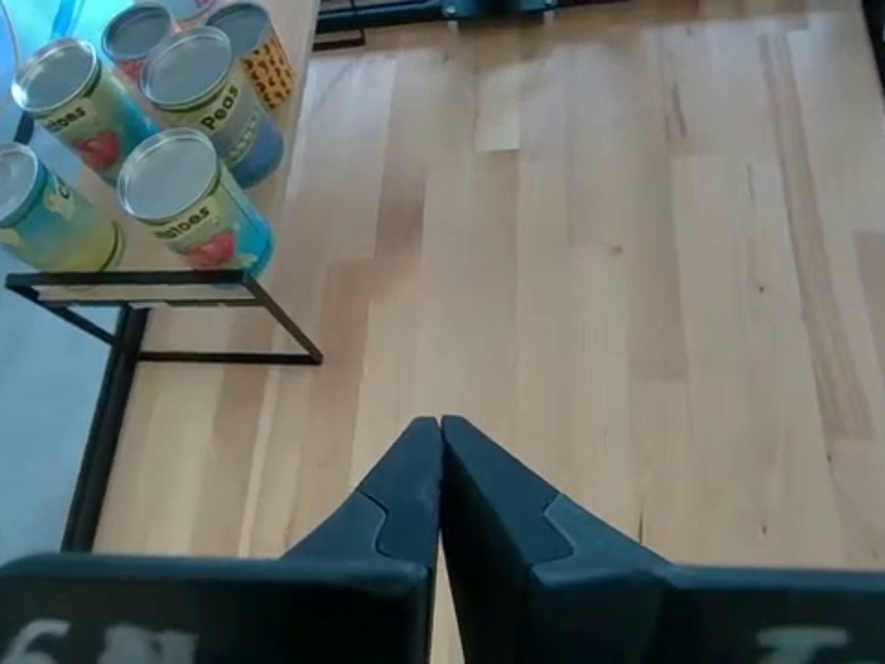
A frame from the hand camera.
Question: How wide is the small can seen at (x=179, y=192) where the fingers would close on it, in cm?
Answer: From the image, the width of the small can seen at (x=179, y=192) is estimated at 6.0 centimeters.

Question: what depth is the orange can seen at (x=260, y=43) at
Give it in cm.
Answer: The camera depth at the orange can seen at (x=260, y=43) is 45.5 centimeters.

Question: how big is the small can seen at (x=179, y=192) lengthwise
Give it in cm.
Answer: The estimated length of the small can seen at (x=179, y=192) is 11.3 centimeters.

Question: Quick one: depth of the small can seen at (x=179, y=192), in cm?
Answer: The small can seen at (x=179, y=192) sits 36.8 centimeters from the camera.

